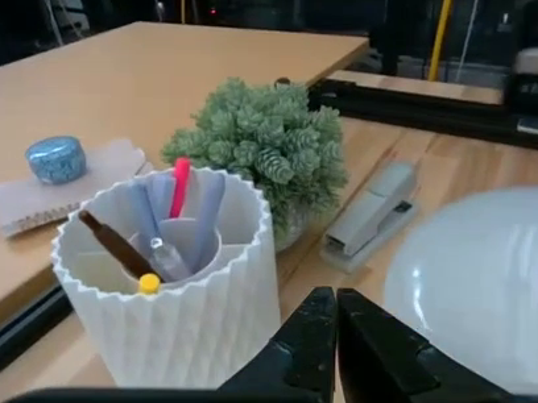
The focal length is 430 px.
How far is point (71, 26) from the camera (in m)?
3.64
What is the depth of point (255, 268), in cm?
21.7
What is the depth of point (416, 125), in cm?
56.4
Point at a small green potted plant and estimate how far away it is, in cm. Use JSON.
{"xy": [267, 138], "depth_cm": 30.0}
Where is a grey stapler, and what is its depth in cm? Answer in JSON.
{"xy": [380, 211], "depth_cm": 37.4}
